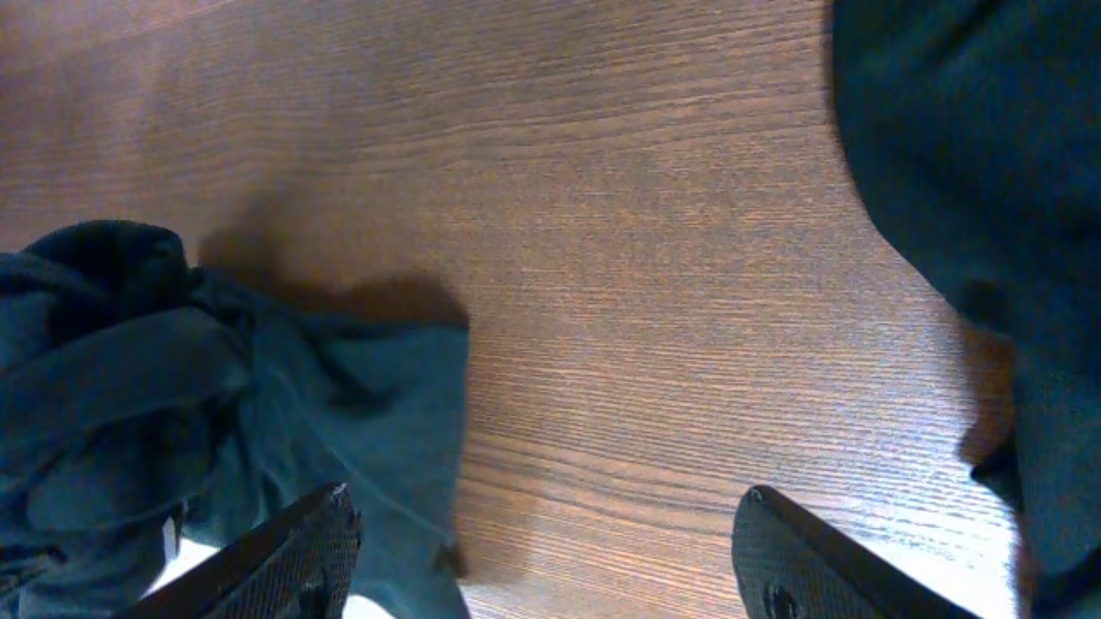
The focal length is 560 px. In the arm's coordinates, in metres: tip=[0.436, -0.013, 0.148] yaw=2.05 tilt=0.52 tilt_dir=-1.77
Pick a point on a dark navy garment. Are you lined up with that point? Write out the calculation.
Dark navy garment: at (159, 453)
Where the gripper would land: (696, 353)
Gap right in the picture ≈ -0.211 m
Gap up in the picture ≈ -0.046 m
Picture right, in the arm's axes = (cos(yaw), sin(yaw)) = (cos(2.05), sin(2.05)) = (-0.461, 0.887)
Picture up, in the arm's axes = (-sin(yaw), cos(yaw)) = (-0.887, -0.461)
Move = gap right · picture right + gap up · picture up = -0.211 · (-0.461, 0.887) + (-0.046) · (-0.887, -0.461) = (0.138, -0.166) m
Goal = tip + move = (0.436, -0.013) + (0.138, -0.166) = (0.574, -0.179) m
Distance to move = √(0.138² + (-0.166)²) = 0.216 m
Lined up (within 0.02 m)? 0.216 ≥ 0.02, so no
